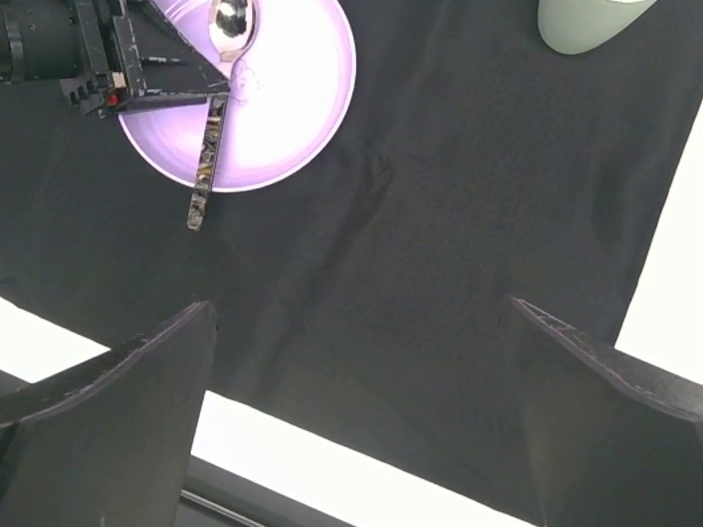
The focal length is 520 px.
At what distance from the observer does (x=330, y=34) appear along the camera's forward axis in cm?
41.7

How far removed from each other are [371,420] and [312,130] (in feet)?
0.78

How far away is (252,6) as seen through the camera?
0.43 metres

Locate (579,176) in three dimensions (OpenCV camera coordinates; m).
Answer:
(0.180, -0.068, 0.404)

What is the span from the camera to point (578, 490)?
0.10 meters

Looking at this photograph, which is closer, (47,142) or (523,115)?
(523,115)

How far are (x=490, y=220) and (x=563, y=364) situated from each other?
0.32 metres

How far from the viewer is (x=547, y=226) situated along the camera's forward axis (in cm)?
40.4

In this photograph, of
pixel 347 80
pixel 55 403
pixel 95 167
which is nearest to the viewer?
pixel 55 403

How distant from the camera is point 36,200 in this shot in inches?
17.57

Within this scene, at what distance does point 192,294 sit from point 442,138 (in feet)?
0.79

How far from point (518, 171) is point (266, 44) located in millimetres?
233

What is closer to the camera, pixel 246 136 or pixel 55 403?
pixel 55 403

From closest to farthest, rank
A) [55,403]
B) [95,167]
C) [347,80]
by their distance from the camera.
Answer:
[55,403] < [347,80] < [95,167]

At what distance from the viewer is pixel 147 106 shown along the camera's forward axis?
1.146 feet

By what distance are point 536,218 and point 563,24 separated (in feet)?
0.47

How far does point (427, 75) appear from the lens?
0.42 metres

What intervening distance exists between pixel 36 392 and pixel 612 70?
449 millimetres

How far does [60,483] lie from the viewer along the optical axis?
7.5cm

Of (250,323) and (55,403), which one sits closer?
(55,403)

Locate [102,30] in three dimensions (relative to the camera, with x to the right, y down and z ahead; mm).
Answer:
(-153, -144, 317)

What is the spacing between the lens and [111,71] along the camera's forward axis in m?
0.32

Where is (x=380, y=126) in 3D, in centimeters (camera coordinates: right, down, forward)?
(2.4, -11.2, 42.2)
